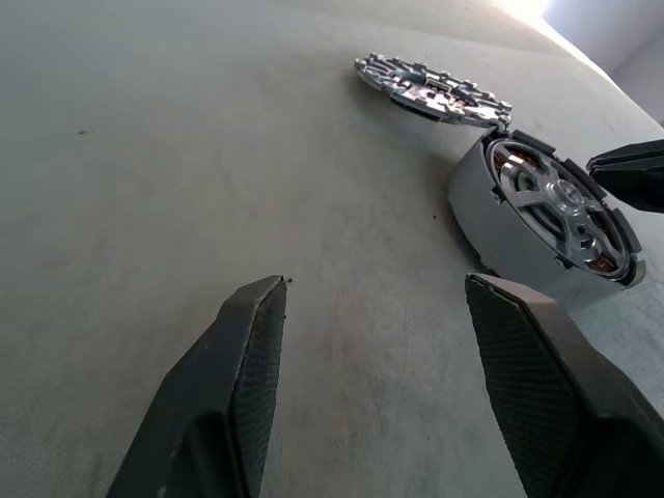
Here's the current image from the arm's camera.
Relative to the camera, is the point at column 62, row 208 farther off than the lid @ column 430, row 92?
No.

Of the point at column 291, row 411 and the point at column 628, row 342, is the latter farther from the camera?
Yes.

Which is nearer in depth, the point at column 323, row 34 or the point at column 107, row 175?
The point at column 107, row 175.

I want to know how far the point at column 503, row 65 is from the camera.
332 mm.

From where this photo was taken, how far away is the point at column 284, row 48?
201 mm.

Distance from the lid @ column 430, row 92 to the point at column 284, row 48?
78 mm.

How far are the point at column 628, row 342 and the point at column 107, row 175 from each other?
216 mm.

